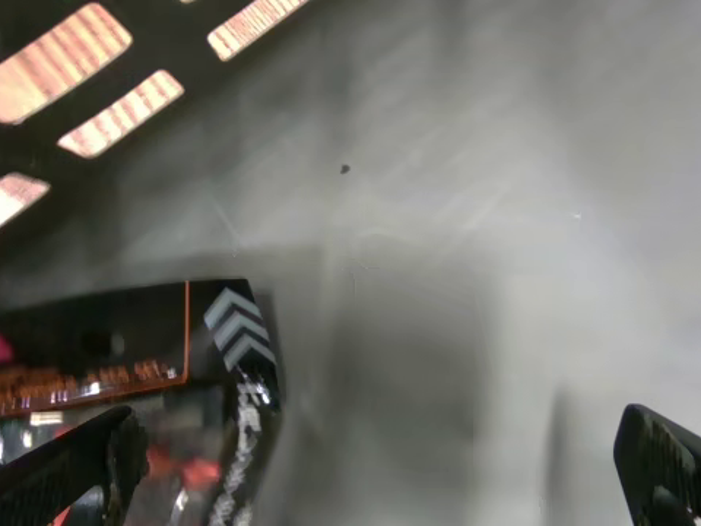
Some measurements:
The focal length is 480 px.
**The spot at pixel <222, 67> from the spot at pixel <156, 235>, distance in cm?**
4.6 cm

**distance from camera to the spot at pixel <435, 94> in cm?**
12.5 cm

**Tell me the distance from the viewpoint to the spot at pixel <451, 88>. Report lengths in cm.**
12.5 cm

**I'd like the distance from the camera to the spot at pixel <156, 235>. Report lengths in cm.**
12.5 cm

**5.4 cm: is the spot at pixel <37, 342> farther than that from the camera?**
yes

